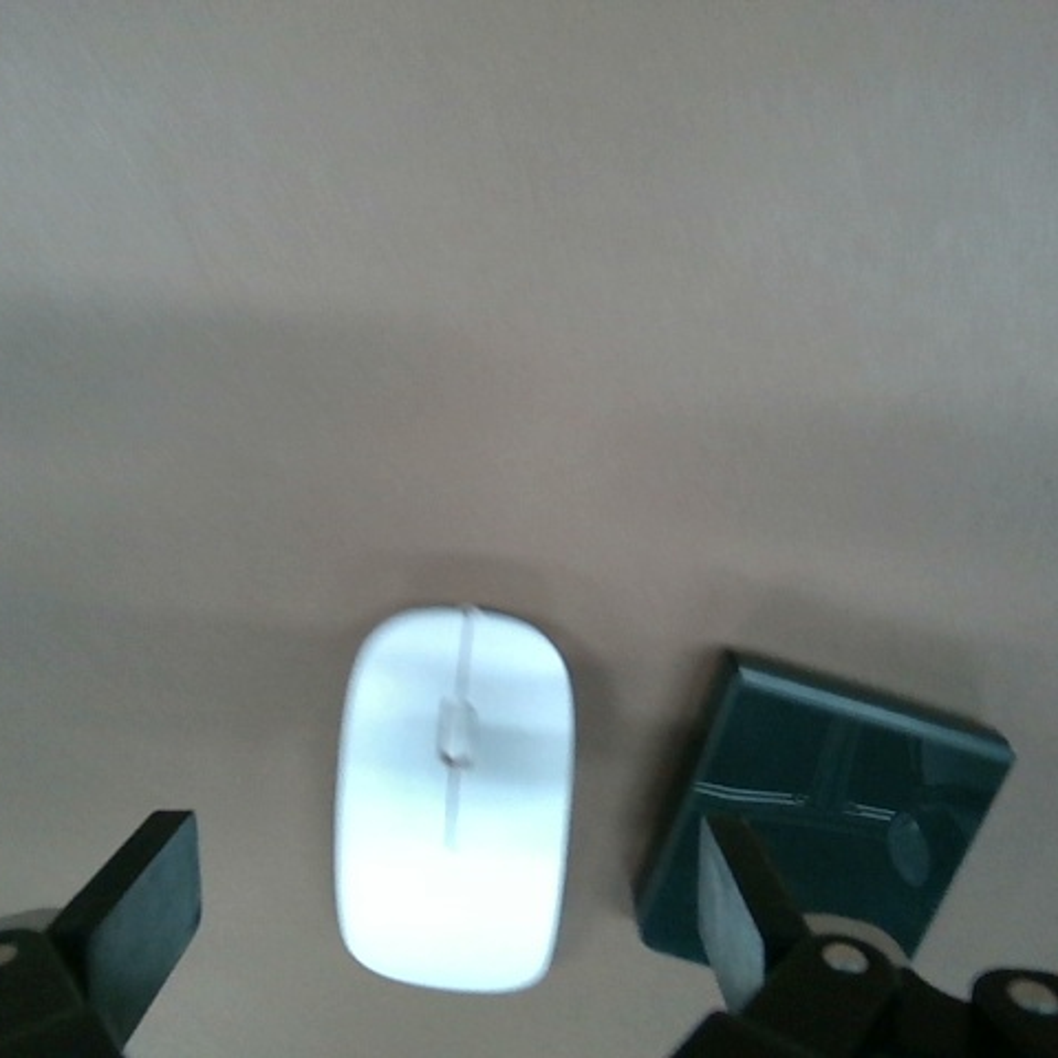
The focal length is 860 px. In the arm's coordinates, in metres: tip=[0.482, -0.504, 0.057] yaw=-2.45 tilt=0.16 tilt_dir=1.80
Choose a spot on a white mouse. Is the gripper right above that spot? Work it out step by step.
White mouse: pixel (455, 792)
Going straight down, the gripper lands at: (471, 759)
Error right in the picture ≈ -0.005 m
Error up in the picture ≈ -0.009 m
Picture right, in the arm's axes = (cos(yaw), sin(yaw)) = (cos(-2.45), sin(-2.45)) = (-0.770, -0.638)
Picture up, in the arm's axes = (-sin(yaw), cos(yaw)) = (0.638, -0.770)
Move = error right × picture right + error up × picture up = -0.005 × (-0.770, -0.638) + (-0.009) × (0.638, -0.770) = (-0.002, 0.010) m
New position = tip + move = (0.482, -0.504) + (-0.002, 0.010) = (0.480, -0.494) m
Distance to move = √((-0.002)² + 0.010²) = 0.010 m
Lined up (within 0.02 m)? 0.010 < 0.02, so yes
